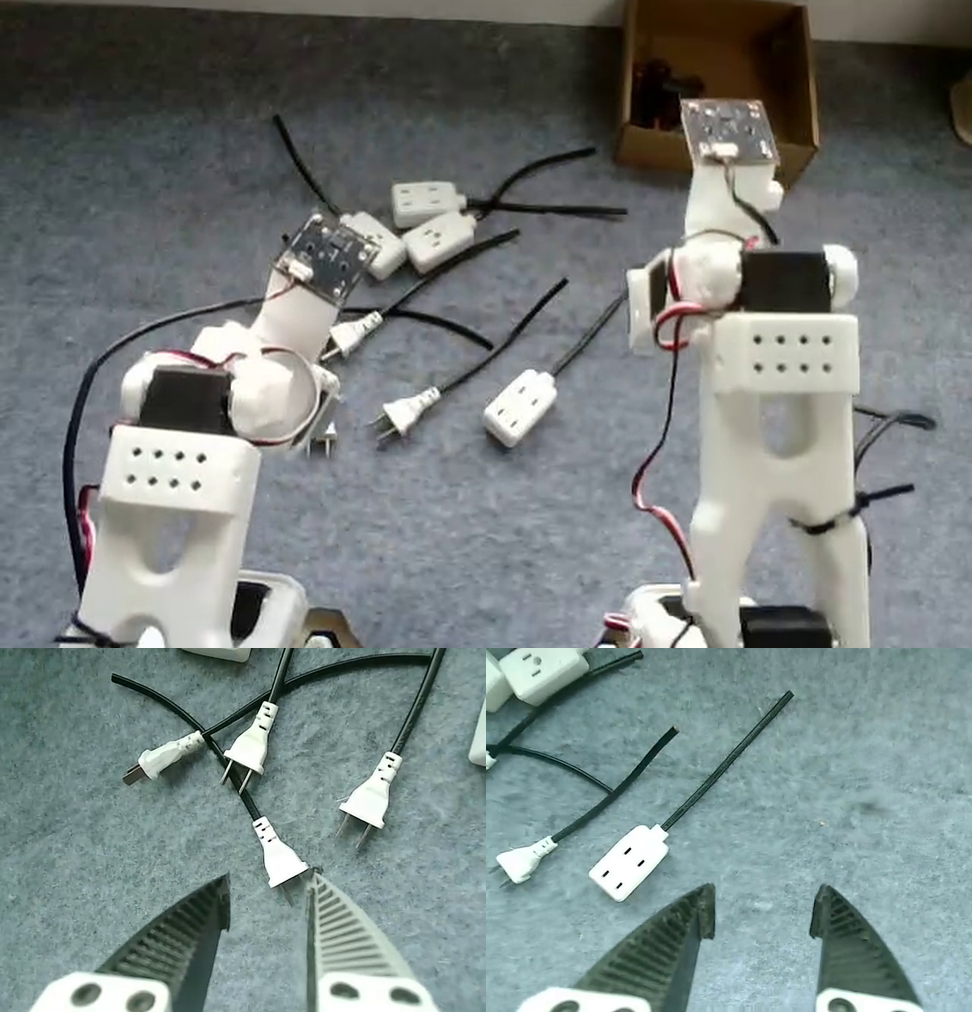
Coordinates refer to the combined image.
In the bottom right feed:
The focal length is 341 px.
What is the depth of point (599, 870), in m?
0.228
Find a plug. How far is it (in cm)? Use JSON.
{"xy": [520, 859], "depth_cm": 23.9}
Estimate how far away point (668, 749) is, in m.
0.242
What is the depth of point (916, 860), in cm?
24.2
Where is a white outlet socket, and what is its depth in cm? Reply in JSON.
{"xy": [628, 863], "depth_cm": 22.8}
